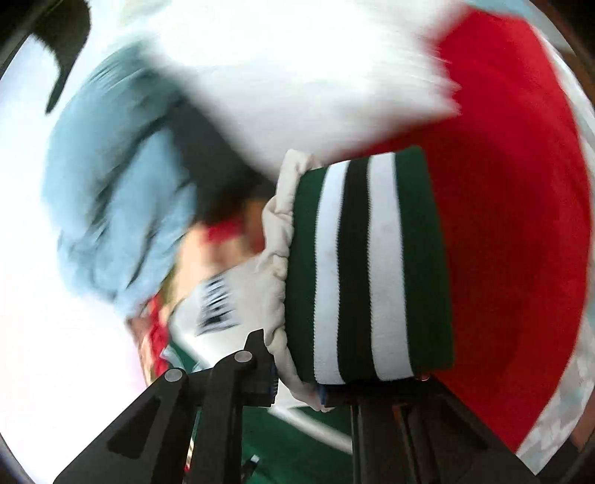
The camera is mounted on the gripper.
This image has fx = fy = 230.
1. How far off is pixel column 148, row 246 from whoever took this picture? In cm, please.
44.3
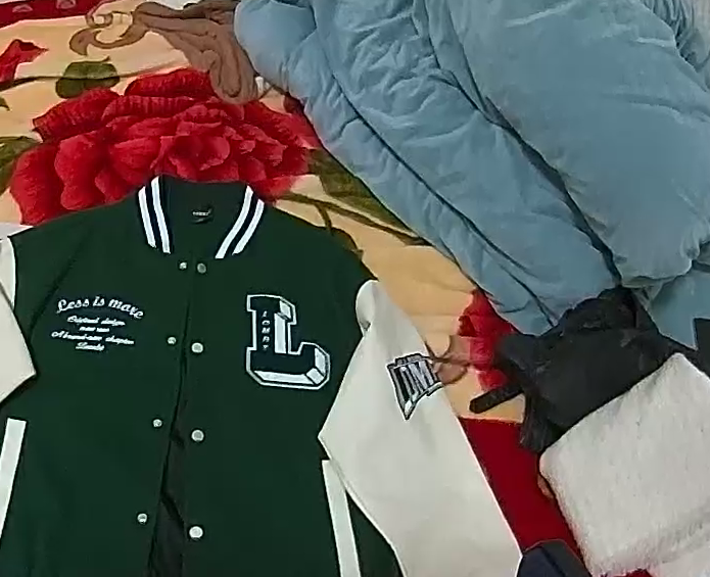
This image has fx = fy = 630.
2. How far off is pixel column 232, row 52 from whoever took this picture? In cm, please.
113.7
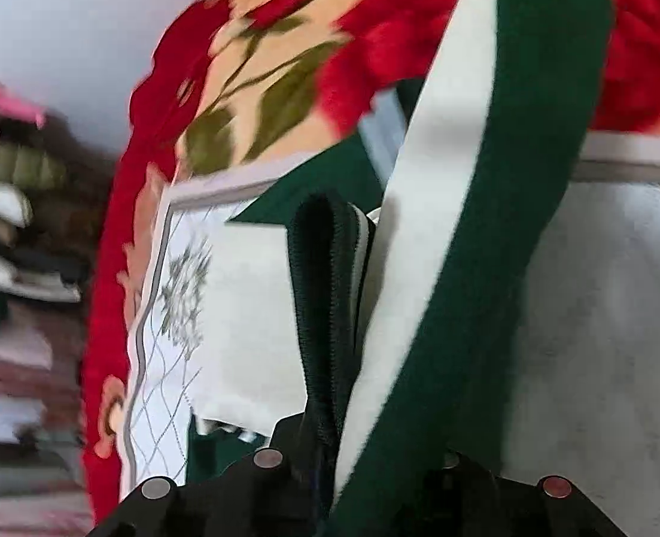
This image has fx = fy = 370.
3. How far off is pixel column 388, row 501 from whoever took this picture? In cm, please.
6.6
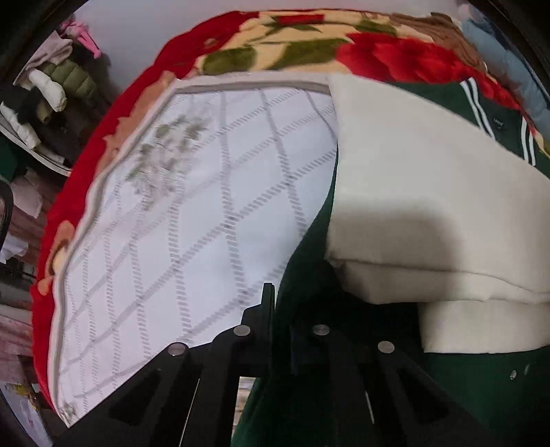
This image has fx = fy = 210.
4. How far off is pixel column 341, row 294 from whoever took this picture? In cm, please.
11.0
